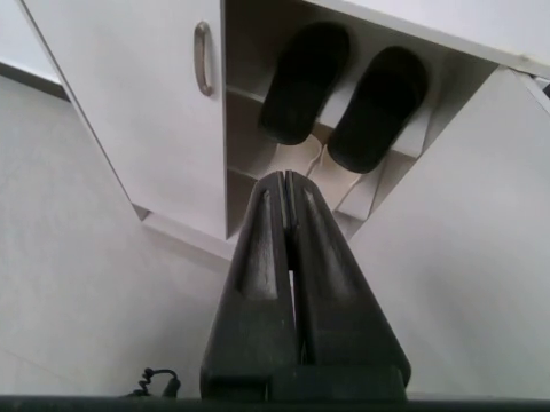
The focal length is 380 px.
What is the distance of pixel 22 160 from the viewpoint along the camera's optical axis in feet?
3.75

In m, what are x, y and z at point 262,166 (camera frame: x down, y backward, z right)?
(-0.080, -0.759, -0.026)

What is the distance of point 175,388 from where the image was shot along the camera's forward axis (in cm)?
93.9

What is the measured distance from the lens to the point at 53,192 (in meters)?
1.11

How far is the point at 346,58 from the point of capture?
0.58 m

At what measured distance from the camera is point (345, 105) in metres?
0.58

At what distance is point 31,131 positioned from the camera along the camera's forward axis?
1173mm

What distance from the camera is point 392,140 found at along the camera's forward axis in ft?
1.73

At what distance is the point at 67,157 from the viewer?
115.2cm

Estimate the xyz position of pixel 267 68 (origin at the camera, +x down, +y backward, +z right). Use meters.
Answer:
(-0.221, -0.598, -0.013)

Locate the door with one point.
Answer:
(489, 263)
